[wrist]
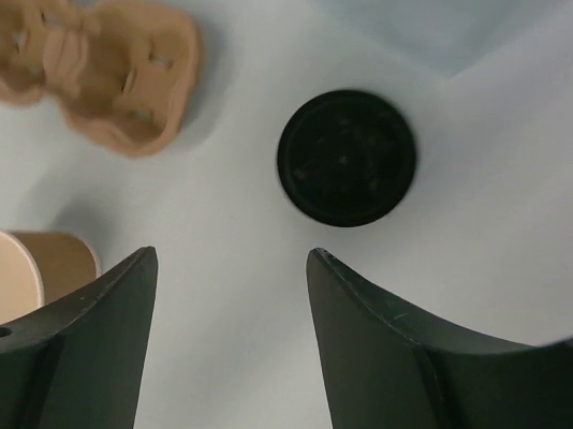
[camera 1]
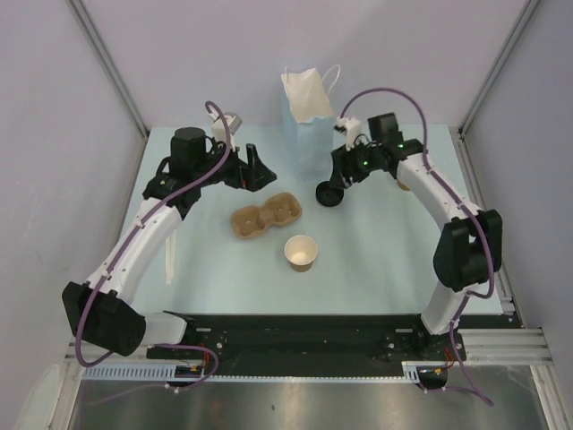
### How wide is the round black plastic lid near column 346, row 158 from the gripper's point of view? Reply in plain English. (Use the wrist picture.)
My estimate is 0.09 m.

